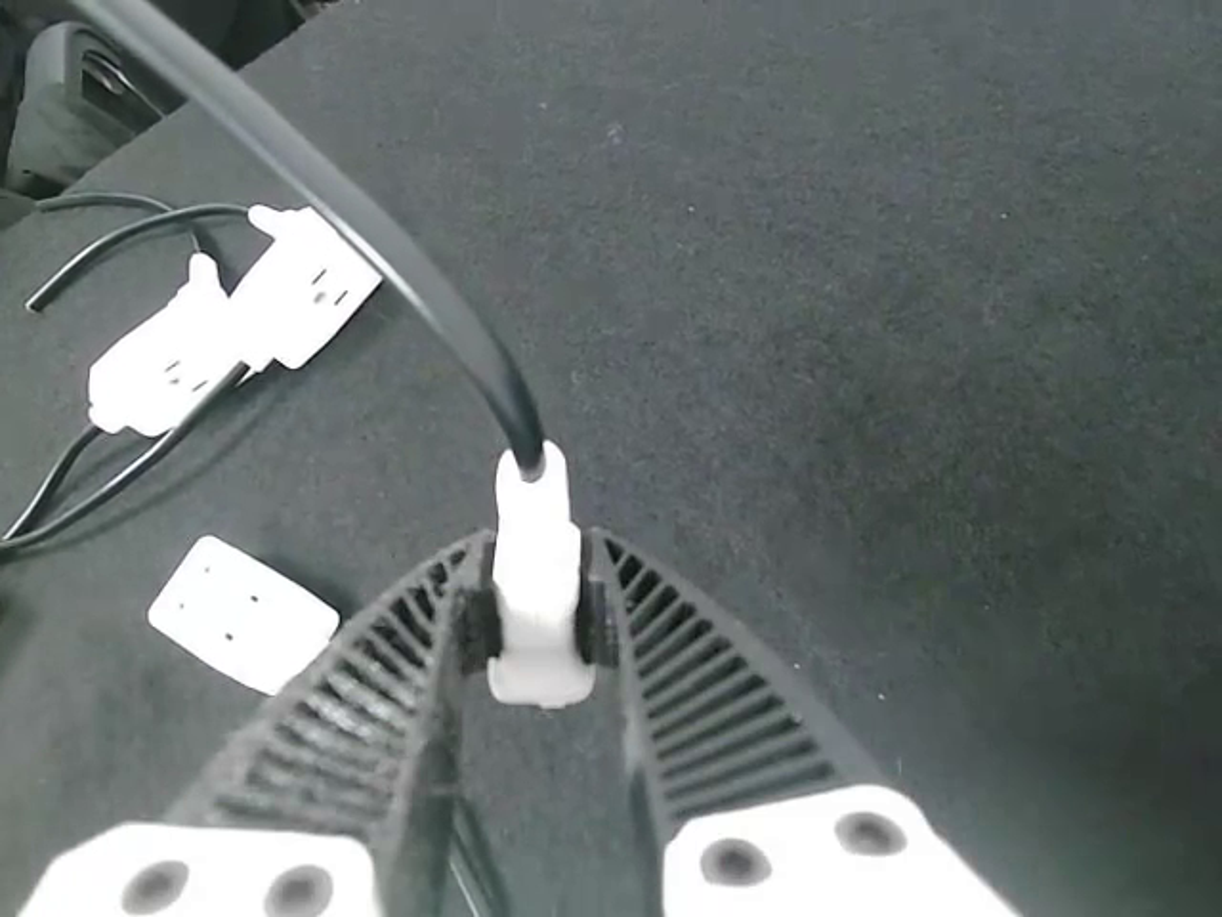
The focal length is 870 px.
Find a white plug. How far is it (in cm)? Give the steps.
Location: (537, 602)
Endpoints: (493, 575), (581, 575)
Size in the image = 581 - 493 = 88 px
True size ~ 1.3 cm
Distance from the camera = focal length * true size / size in the image = 870 * 1.3 / 88 = 12.9 cm
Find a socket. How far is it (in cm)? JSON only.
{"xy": [245, 612], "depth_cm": 24.3}
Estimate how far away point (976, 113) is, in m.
0.245
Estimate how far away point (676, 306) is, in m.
0.252
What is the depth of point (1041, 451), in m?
0.202
